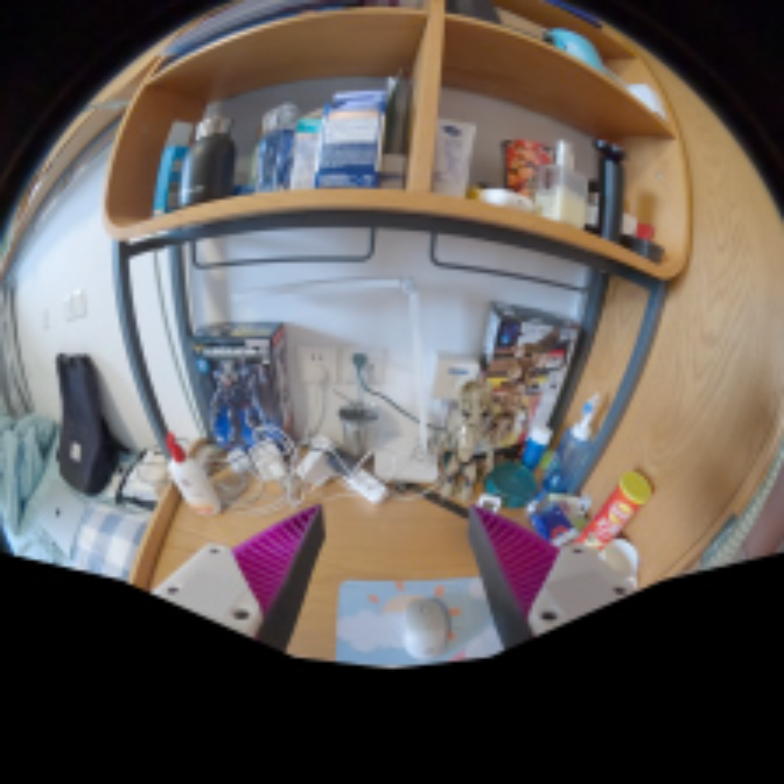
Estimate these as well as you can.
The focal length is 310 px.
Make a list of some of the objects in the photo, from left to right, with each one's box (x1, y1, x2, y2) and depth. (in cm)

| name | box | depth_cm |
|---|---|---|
| white bottle with red cap | [168, 434, 220, 514] | 44.2 |
| model kit box | [192, 322, 294, 448] | 54.6 |
| white desk lamp | [231, 276, 438, 483] | 67.9 |
| white power strip | [298, 434, 388, 504] | 58.1 |
| blue mouse pad | [336, 578, 504, 665] | 36.3 |
| white computer mouse | [402, 598, 448, 662] | 35.3 |
| model kit box | [483, 301, 581, 444] | 56.1 |
| model kit box | [500, 140, 556, 200] | 31.0 |
| clear blue spray bottle | [542, 396, 598, 494] | 54.9 |
| red chip can | [574, 472, 651, 550] | 35.8 |

